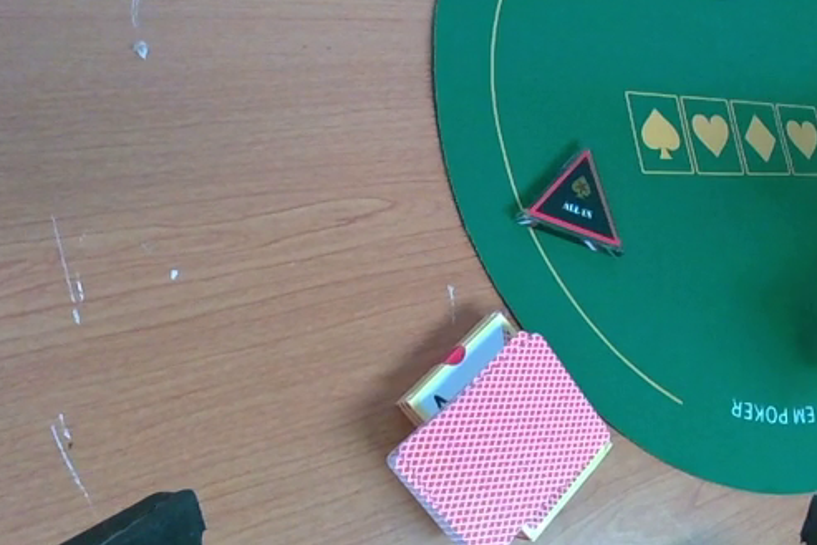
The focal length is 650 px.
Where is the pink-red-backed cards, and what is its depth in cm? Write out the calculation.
Pixel: (501, 448)
Edges: (435, 520), (575, 386)
Size in pixels = √((575 − 435)² + (520 − 386)²) = 194 px
Actual size ≈ 9.0 cm
Depth = focal length × actual size / size in pixels = 650 × 9.0 / 194 = 30.2 cm
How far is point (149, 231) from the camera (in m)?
0.280
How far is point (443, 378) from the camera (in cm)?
30.1
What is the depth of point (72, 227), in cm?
26.7
